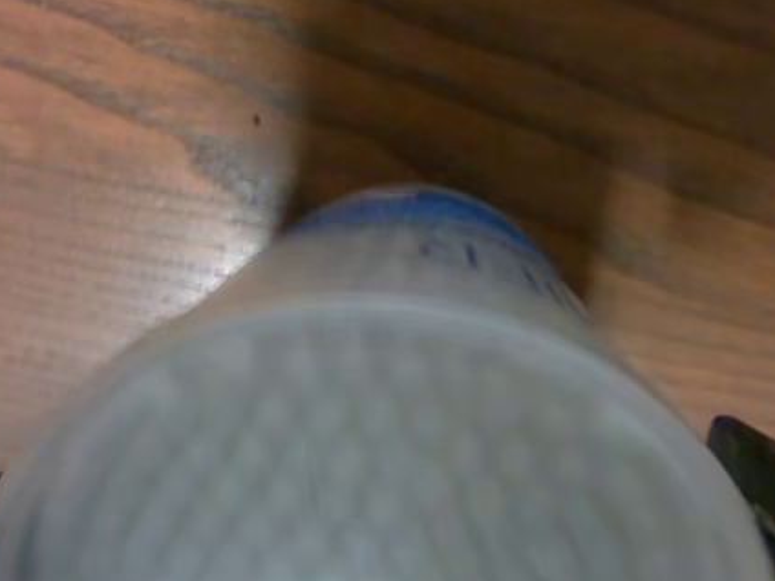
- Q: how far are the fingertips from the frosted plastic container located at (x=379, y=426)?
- 43 mm.
